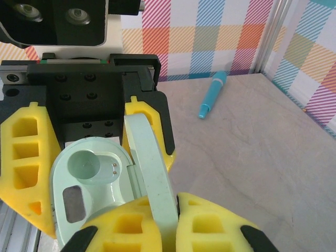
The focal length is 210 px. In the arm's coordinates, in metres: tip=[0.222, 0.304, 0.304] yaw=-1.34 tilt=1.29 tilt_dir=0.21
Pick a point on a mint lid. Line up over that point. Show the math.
Mint lid: at (153, 173)
Going straight down, the gripper lands at: (168, 204)
Offset right in the picture ≈ -0.008 m
Offset up in the picture ≈ -0.004 m
Picture right, in the arm's axes = (cos(yaw), sin(yaw)) = (cos(-1.34), sin(-1.34)) = (0.229, -0.973)
Picture up, in the arm's axes = (-sin(yaw), cos(yaw)) = (0.973, 0.229)
Move = offset right · picture right + offset up · picture up = -0.008 · (0.229, -0.973) + (-0.004) · (0.973, 0.229) = (-0.006, 0.007) m
New position = tip + move = (0.222, 0.304) + (-0.006, 0.007) = (0.216, 0.311) m
Distance to move = √((-0.006)² + 0.007²) = 0.009 m
Lined up before the move (within 0.02 m)? 0.009 < 0.02, so yes
